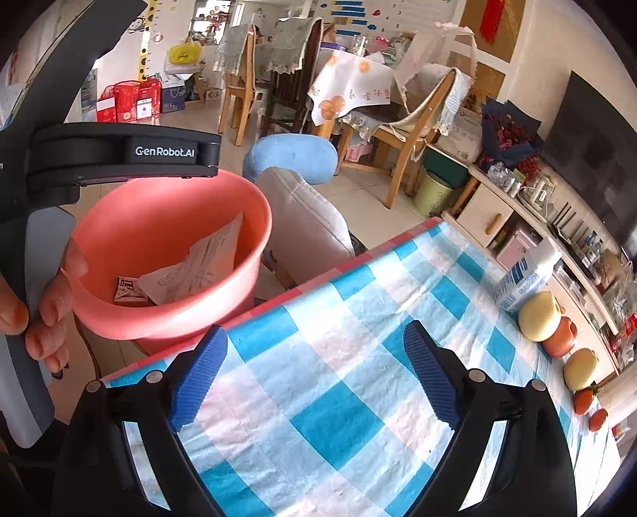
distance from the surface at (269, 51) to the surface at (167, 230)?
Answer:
1.492 meters
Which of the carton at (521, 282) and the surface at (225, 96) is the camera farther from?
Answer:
the surface at (225, 96)
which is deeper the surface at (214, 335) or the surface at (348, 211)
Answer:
the surface at (348, 211)
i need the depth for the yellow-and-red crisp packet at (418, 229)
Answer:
no yellow-and-red crisp packet in view
